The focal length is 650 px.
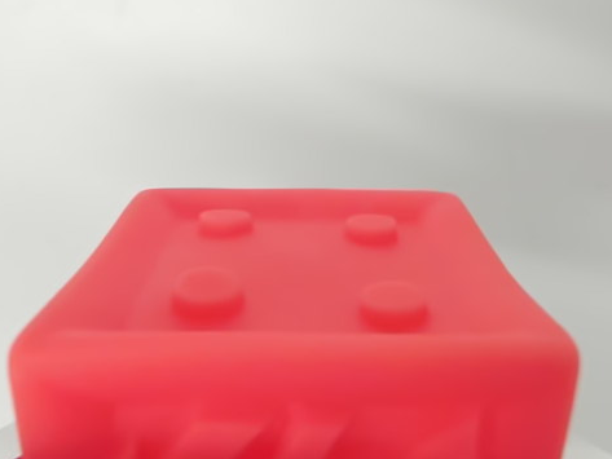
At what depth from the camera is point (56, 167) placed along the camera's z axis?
0.24 m

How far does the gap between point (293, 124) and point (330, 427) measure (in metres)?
0.18

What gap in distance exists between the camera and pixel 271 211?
0.10 m

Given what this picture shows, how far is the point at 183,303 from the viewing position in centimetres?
7.0

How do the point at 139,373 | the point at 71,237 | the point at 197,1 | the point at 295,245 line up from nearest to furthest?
the point at 139,373 < the point at 295,245 < the point at 197,1 < the point at 71,237

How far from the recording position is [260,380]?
2.58 inches

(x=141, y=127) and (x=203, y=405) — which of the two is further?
(x=141, y=127)

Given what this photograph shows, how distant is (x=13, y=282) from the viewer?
256 millimetres

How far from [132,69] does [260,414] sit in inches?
7.42

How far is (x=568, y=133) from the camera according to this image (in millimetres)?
237

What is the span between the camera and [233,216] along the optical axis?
9.2cm

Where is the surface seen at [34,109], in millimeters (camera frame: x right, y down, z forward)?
(-98, -43, 235)

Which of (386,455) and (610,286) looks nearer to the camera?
(386,455)

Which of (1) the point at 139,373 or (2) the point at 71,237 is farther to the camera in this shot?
(2) the point at 71,237

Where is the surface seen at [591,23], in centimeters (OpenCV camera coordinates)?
(9.9, -7.1, 22.5)

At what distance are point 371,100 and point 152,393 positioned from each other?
18.3cm

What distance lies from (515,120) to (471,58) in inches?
1.10

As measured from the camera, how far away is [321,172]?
0.24m

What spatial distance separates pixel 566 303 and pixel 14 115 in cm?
21.8

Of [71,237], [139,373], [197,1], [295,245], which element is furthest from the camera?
[71,237]

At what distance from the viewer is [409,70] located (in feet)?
0.76

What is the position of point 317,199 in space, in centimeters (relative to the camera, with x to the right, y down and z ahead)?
(0.2, -0.5, 10.0)
